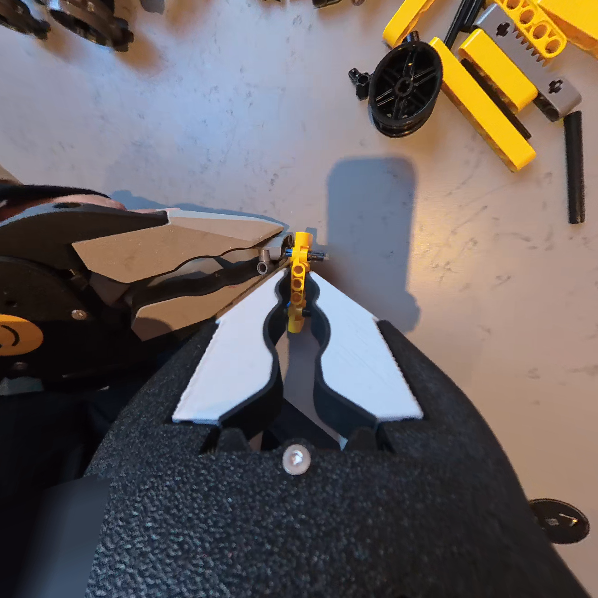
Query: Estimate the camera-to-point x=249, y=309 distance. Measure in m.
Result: 0.103 m
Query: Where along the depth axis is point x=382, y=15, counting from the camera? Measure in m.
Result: 0.123 m
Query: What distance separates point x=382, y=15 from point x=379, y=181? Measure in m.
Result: 0.075 m
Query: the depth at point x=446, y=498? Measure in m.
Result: 0.046 m
